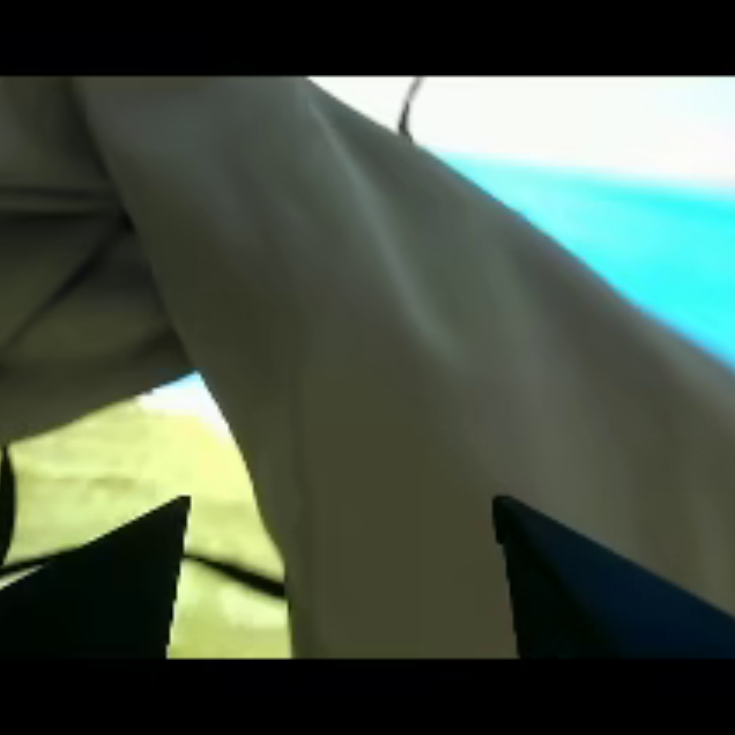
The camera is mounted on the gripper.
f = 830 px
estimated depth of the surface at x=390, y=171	0.307 m.
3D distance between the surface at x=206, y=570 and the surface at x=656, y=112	0.241 m.
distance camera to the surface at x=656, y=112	0.314 m.
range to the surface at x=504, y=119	0.309 m.
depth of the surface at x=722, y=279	0.327 m.
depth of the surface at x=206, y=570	0.316 m.
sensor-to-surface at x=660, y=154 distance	0.317 m.
